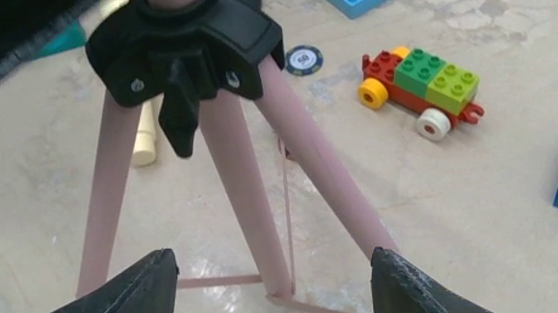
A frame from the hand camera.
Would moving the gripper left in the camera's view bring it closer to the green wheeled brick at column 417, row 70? no
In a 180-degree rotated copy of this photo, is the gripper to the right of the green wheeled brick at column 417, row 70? yes
